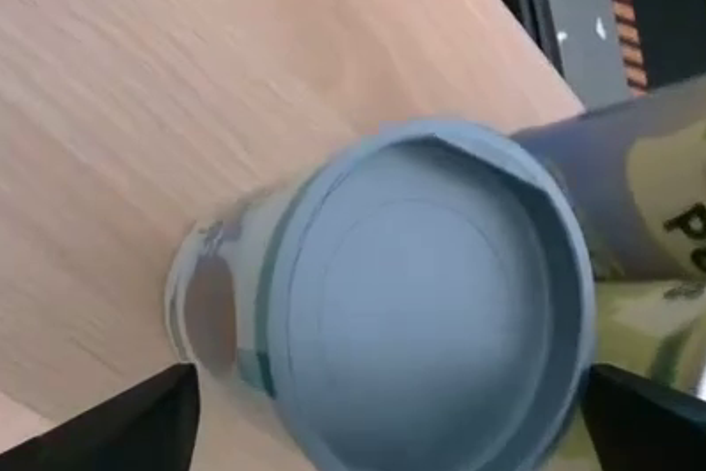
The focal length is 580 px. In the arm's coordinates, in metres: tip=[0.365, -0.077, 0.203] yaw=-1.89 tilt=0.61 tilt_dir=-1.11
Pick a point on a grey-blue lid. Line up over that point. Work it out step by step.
Grey-blue lid: pixel (414, 335)
Spot straight below the gripper: (402, 383)
Gap right in the image ~ -0.004 m
Gap up in the image ~ 0.010 m
Image right, in the arm's axes = (cos(yaw), sin(yaw)) = (cos(-1.89), sin(-1.89)) = (-0.314, -0.949)
Image up, in the arm's axes = (-sin(yaw), cos(yaw)) = (0.949, -0.314)
Move = gap right * image right + gap up * image up = -0.004 * (-0.314, -0.949) + 0.010 * (0.949, -0.314) = (0.011, 0.001) m
New position = tip + move = (0.365, -0.077) + (0.011, 0.001) = (0.376, -0.076) m
Length of the move = sqrt(0.011**2 + 0.001**2) = 0.011 m
Lined up to begin with (within 0.02 m)? 0.011 < 0.02, so yes
